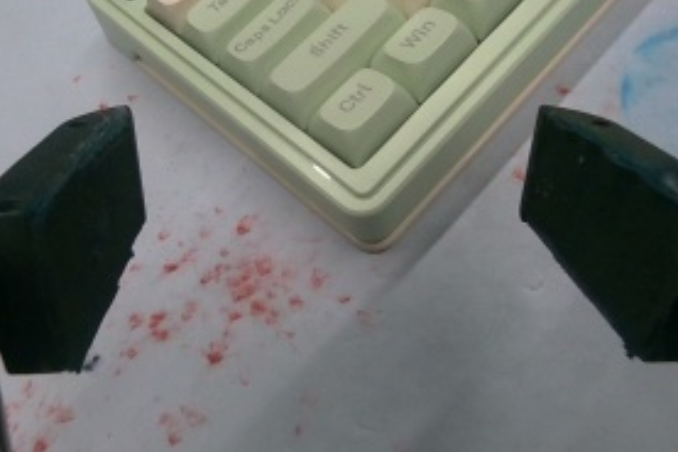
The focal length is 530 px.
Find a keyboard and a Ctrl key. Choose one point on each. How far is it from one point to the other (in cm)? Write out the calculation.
Keyboard: pixel (353, 13), depth: about 14.0 cm
Ctrl key: pixel (368, 106), depth: about 12.6 cm
Difference in the image plane: about 2.7 cm
Depth difference = 14.0 - 12.6 = 1.4 cm
Distance = sqrt(difference in the image plane^2 + depth difference^2) = sqrt(2.7^2 + 1.4^2) = 3.0 cm
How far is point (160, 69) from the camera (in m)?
0.178
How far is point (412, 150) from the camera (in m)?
0.125
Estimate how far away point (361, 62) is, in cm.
13.8
